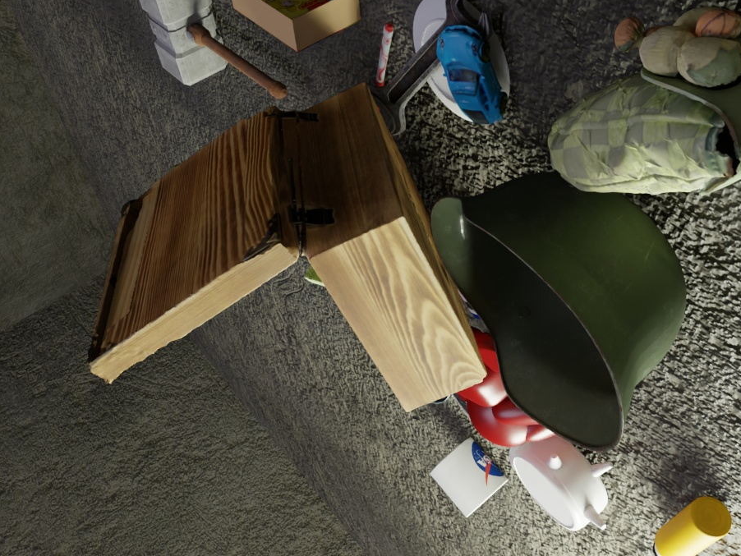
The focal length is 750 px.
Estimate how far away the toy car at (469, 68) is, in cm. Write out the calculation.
Edges: (453, 24), (489, 123)
Real size across the view ≈ 9.6 cm
Apparent size = sqrt((489 - 453)^2 + (123 - 24)^2) = 105 px
Depth = focal length * real size / apparent size = 750 * 9.6 / 105 = 68.6 cm
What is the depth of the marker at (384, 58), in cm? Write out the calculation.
Edges: (389, 22), (378, 87)
Real size across the view ≈ 7.5 cm
Apparent size = sqrt((389 - 378)^2 + (87 - 22)^2) = 66 px
Depth = focal length * real size / apparent size = 750 * 7.5 / 66 = 85.2 cm
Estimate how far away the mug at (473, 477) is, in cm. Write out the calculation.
Edges: (448, 454), (487, 500)
Real size across the view ≈ 10.0 cm
Apparent size = sqrt((487 - 448)^2 + (500 - 454)^2) = 60 px
Depth = focal length * real size / apparent size = 750 * 10.0 / 60 = 125.0 cm
